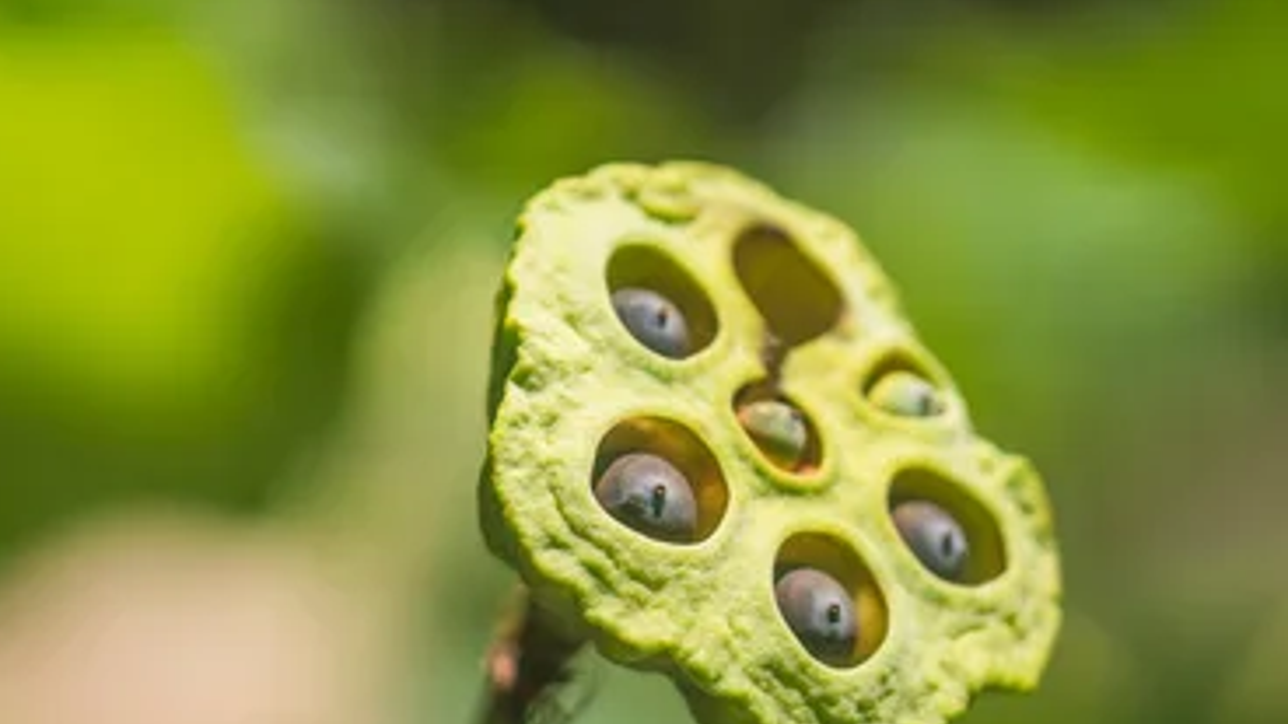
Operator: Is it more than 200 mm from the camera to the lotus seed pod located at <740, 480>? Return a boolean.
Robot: true
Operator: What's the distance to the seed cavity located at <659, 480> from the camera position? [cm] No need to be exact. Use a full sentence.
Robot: The seed cavity located at <659, 480> lies at roughly 39 cm from the camera.
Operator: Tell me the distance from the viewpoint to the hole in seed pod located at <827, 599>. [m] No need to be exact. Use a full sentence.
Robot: Looking through the camera, the hole in seed pod located at <827, 599> is about 0.40 m away.
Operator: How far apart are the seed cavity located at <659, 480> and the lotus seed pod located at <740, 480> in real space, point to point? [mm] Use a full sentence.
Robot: A straight line from the seed cavity located at <659, 480> to the lotus seed pod located at <740, 480> would be 13 mm long.
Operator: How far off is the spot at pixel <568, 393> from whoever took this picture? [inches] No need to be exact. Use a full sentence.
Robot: The distance between the lens and the spot at pixel <568, 393> is 15 in.
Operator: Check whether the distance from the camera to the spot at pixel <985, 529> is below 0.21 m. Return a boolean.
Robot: false
